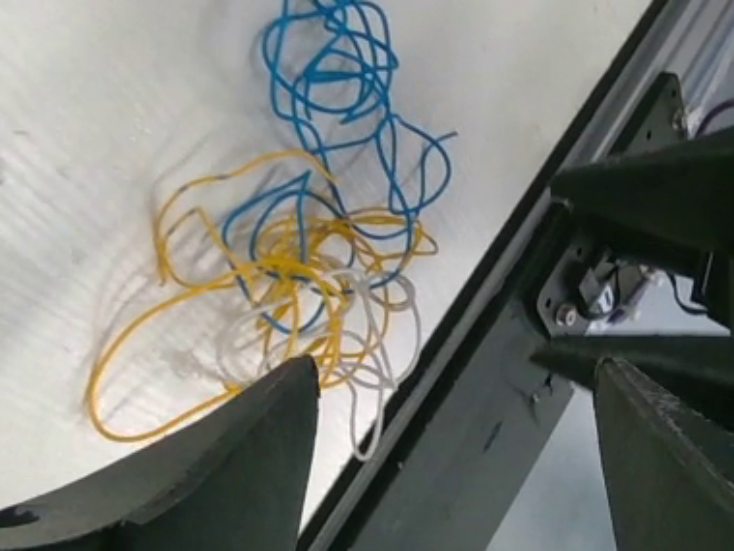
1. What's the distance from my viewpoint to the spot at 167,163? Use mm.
That's 256 mm.
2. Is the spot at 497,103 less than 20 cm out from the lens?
No.
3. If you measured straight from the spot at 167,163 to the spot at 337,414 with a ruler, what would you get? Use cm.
It's about 14.7 cm.
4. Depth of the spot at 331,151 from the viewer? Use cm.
The spot at 331,151 sits about 30.6 cm away.
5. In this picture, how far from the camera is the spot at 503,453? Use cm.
46.4 cm, roughly.
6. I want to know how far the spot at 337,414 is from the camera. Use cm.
Somewhere near 35.1 cm.
